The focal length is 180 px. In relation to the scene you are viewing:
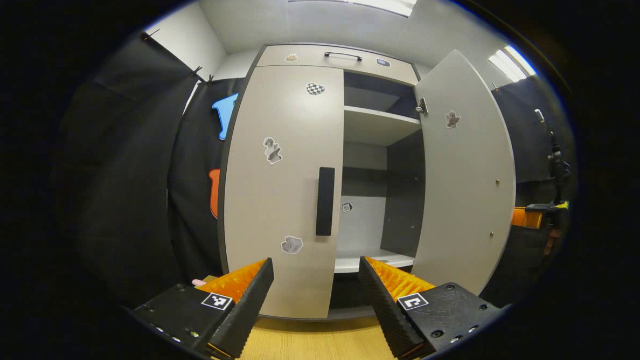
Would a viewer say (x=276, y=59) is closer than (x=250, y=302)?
No

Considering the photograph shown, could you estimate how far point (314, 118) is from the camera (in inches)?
7.81

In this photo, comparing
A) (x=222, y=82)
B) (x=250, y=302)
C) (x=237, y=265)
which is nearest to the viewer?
(x=250, y=302)

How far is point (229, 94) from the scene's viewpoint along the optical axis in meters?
0.519

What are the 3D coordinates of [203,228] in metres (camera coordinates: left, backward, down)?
(0.387, -0.457, 0.180)

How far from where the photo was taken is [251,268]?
0.374 feet

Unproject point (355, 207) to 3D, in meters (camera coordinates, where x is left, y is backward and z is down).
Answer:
(-0.102, -0.485, 0.091)

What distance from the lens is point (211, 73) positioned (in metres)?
0.502

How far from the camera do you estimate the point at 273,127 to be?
0.193 m

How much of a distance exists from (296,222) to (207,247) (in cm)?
49.1

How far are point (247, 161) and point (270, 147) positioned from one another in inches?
1.29

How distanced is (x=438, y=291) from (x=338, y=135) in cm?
19.5

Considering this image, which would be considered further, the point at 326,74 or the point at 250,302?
the point at 326,74

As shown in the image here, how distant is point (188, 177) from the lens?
18.02 inches

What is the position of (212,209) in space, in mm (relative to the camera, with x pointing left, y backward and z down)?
(346, -470, 106)

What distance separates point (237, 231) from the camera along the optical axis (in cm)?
17.7

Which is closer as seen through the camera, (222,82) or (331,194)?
(331,194)

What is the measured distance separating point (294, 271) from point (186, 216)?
50.1cm

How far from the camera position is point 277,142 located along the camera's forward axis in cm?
19.1

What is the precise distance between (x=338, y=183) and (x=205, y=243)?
1.776 ft

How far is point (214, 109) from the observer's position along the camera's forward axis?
19.76 inches

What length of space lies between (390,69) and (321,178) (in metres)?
0.254

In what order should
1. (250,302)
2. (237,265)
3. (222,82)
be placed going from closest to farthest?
(250,302)
(237,265)
(222,82)
